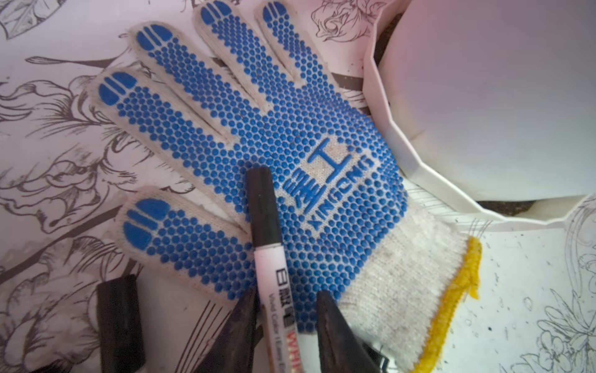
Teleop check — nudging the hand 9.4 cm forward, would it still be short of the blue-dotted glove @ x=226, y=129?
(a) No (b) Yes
a
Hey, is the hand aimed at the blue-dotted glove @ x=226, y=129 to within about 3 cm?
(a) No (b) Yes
a
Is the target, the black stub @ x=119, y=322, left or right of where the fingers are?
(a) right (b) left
b
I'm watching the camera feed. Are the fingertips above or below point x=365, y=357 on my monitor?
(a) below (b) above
b
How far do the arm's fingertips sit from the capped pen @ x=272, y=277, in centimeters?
1.7 cm.
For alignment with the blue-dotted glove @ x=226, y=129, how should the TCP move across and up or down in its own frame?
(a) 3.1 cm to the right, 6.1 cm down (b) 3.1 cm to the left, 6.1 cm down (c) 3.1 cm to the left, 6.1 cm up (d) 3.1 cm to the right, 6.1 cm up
c
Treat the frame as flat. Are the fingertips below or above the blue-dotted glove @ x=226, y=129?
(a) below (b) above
a
